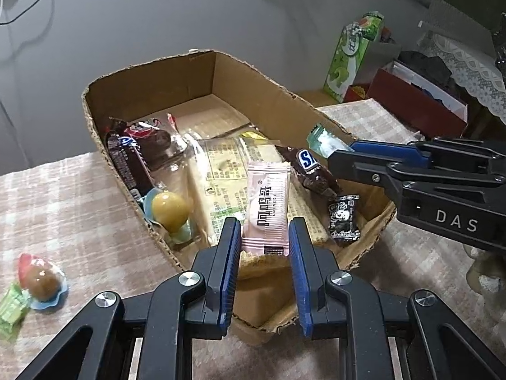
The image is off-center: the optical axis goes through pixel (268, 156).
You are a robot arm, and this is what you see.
### xyz of the pink sachet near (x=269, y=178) relative to the camera, in cm, axes x right, y down, z forward.
0.2, 1.2, 13.5

